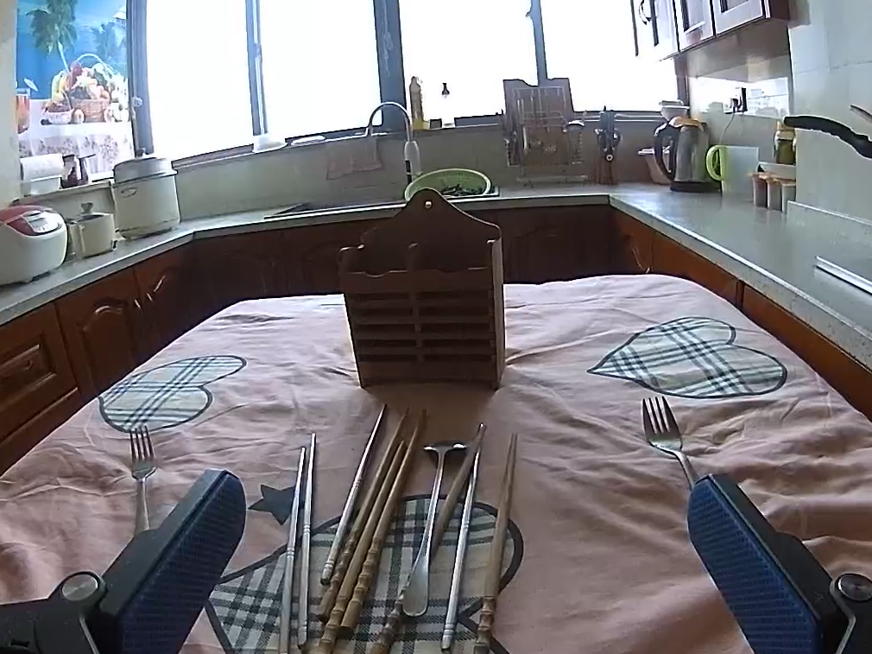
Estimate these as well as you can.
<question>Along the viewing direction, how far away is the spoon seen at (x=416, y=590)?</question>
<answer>About 24.4 centimetres from the camera.</answer>
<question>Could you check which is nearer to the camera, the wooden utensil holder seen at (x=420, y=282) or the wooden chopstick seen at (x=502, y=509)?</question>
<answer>I'd say the wooden chopstick.</answer>
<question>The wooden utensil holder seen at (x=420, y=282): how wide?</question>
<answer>14.4 centimetres wide.</answer>
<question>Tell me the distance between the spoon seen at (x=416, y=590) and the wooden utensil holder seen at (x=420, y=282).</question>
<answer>I'd say 27.2 centimetres.</answer>
